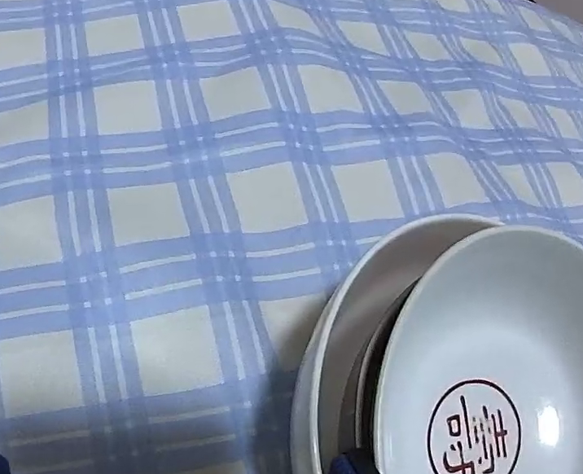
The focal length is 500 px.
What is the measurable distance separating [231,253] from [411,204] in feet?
0.292

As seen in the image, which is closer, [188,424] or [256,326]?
[188,424]

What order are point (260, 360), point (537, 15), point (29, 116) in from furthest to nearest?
point (537, 15) → point (29, 116) → point (260, 360)

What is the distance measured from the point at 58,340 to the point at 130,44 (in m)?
0.155

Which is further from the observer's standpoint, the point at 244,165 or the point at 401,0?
the point at 401,0

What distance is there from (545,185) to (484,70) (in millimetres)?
94

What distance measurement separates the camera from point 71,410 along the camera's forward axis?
149mm

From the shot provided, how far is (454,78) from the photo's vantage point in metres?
0.299

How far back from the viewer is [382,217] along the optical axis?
0.722 feet

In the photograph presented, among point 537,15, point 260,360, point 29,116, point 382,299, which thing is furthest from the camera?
point 537,15

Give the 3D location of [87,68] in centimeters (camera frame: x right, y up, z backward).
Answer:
(-9.4, 8.5, -22.1)

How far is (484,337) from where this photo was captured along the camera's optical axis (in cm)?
16.4

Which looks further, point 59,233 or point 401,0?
point 401,0

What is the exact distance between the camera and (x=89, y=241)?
18.0 cm

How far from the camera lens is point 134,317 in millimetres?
171

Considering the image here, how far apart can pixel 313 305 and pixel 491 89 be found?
21.3 centimetres

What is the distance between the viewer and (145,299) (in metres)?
0.175

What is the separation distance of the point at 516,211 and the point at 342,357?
6.02 inches

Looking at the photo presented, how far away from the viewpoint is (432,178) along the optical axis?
0.780ft

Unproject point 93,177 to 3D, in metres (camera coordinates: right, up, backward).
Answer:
(-0.079, 0.026, -0.194)

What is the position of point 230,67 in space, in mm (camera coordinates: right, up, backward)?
(-26, 85, -239)

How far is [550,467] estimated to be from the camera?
154mm

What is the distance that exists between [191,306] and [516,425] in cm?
12.8
